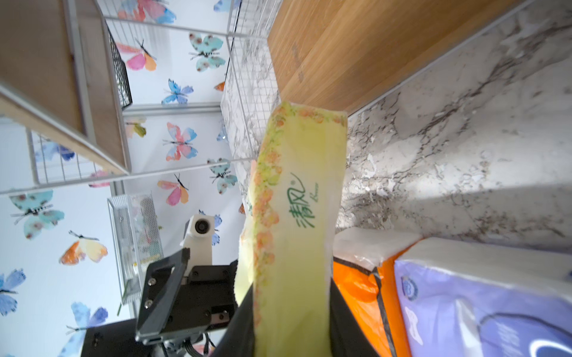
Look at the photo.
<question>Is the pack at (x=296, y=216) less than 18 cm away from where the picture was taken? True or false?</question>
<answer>True</answer>
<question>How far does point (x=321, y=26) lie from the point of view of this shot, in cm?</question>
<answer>23.0 cm</answer>
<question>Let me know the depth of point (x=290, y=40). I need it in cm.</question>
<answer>28.7 cm</answer>
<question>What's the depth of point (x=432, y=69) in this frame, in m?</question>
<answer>0.155 m</answer>
